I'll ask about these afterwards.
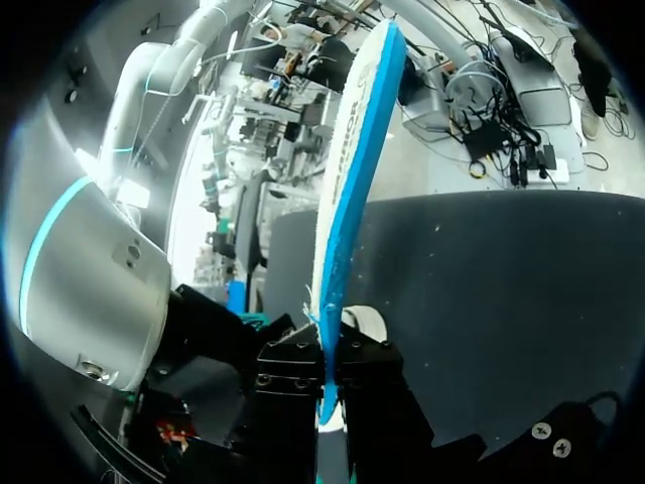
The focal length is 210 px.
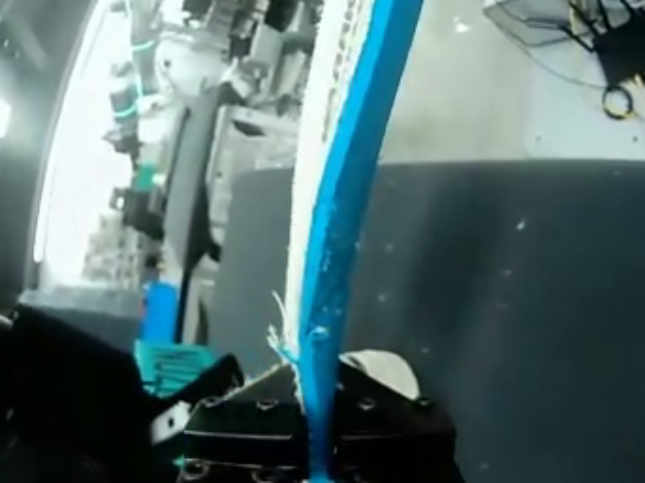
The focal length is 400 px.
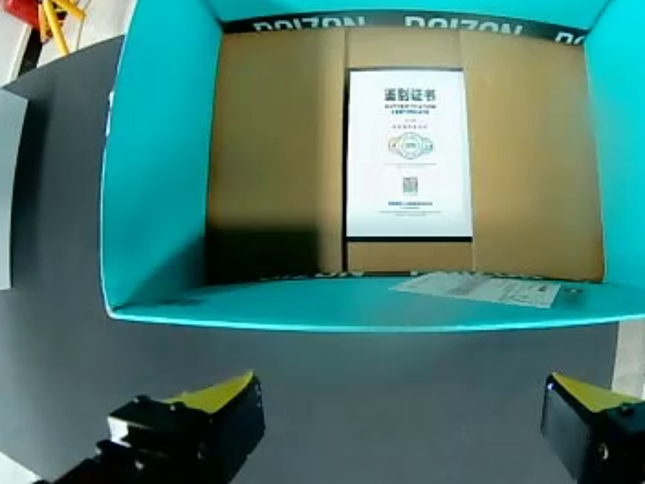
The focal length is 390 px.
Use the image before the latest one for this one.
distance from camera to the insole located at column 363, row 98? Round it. The insole located at column 363, row 98 has a depth from the camera of 0.06 metres.
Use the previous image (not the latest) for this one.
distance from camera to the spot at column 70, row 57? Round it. Seen from the camera, the spot at column 70, row 57 lies at a depth of 4.10 metres.
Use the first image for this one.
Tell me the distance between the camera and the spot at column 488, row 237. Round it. The camera's distance to the spot at column 488, row 237 comes out to 0.15 metres.
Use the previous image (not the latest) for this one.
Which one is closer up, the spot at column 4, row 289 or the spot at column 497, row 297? Of the spot at column 4, row 289 and the spot at column 497, row 297, the one in front from the camera's view is the spot at column 497, row 297.
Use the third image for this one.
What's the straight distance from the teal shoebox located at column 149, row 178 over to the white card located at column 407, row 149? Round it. Straight-line distance, the teal shoebox located at column 149, row 178 to the white card located at column 407, row 149: 0.22 metres.
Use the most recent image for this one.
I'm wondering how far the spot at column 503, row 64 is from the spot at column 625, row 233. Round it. The segment joining the spot at column 625, row 233 and the spot at column 503, row 64 has a length of 0.20 metres.
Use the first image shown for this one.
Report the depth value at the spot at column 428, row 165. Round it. As far as I can tell, the spot at column 428, row 165 is 0.95 metres from the camera.
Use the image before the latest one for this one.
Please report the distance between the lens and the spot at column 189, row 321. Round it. The spot at column 189, row 321 is at a depth of 1.45 metres.
